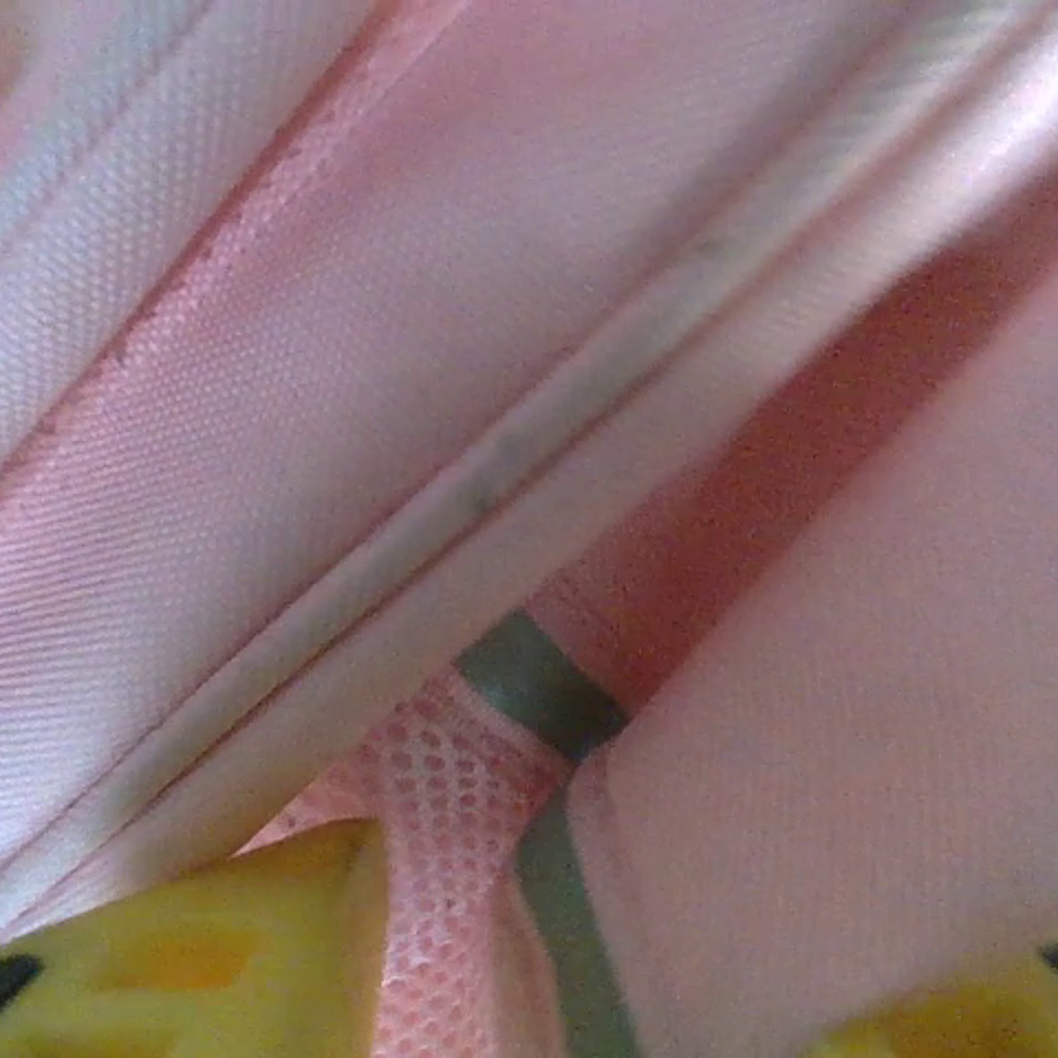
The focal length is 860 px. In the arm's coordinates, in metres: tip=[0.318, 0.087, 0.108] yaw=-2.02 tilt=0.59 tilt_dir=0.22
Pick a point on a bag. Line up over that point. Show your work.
Bag: at (750, 347)
Where the gripper would land: (545, 842)
Gap right in the image ≈ 0.026 m
Gap up in the image ≈ 0.050 m
Image right, in the arm's axes = (cos(yaw), sin(yaw)) = (cos(-2.02), sin(-2.02)) = (-0.434, -0.901)
Image up, in the arm's axes = (-sin(yaw), cos(yaw)) = (0.901, -0.434)
Move = gap right · image right + gap up · image up = 0.026 · (-0.434, -0.901) + 0.050 · (0.901, -0.434) = (0.034, -0.045) m
New position = tip + move = (0.318, 0.087) + (0.034, -0.045) = (0.352, 0.042) m
Distance to move = √(0.034² + (-0.045)²) = 0.056 m
Lined up already (within 0.02 m)? 0.056 ≥ 0.02, so no
